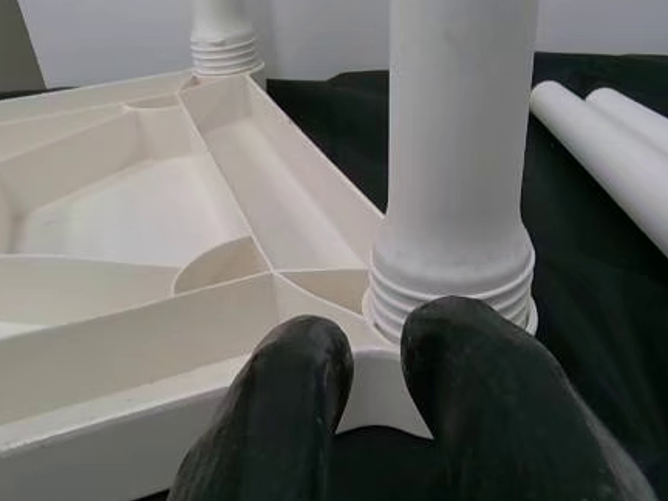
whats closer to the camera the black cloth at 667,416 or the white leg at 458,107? That would be the white leg.
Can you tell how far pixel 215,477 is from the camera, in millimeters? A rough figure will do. Somewhere near 62 mm.
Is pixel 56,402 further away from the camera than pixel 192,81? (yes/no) no
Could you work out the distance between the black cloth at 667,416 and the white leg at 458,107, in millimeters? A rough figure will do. Just about 116 mm.
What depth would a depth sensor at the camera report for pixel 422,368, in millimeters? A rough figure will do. Somewhere near 89 mm.
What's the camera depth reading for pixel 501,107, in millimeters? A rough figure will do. The depth is 147 mm.
